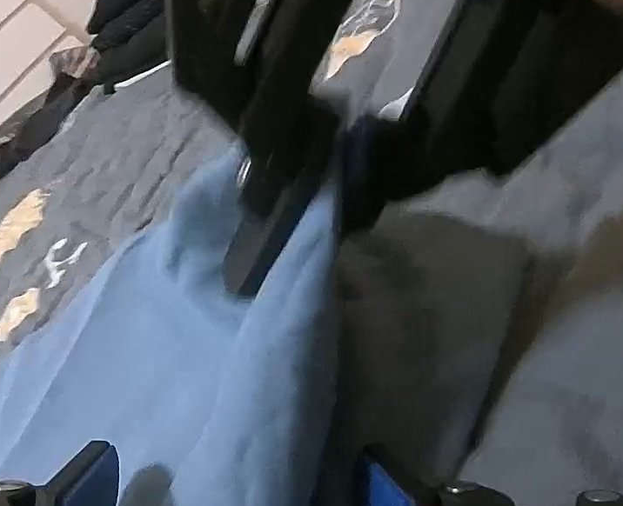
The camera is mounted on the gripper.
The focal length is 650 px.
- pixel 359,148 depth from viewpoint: 5.8 in
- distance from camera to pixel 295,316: 5.7 in
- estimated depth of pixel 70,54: 69.4 in
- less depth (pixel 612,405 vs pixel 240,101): Pixel 240,101
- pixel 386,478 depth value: 4.4 in
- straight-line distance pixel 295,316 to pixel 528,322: 3.1 in
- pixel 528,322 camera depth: 7.3 in
